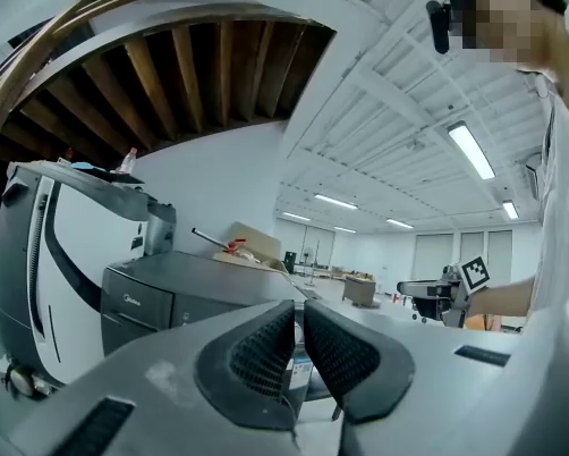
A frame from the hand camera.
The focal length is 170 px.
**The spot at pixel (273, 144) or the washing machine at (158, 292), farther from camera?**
the spot at pixel (273, 144)

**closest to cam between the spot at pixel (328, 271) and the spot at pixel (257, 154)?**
the spot at pixel (257, 154)

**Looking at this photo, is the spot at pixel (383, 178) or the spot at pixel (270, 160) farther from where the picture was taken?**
the spot at pixel (383, 178)

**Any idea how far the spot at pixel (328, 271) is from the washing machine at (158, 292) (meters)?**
5.48 meters

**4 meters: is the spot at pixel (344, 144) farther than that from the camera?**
no

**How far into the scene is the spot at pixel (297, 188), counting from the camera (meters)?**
4.21 meters

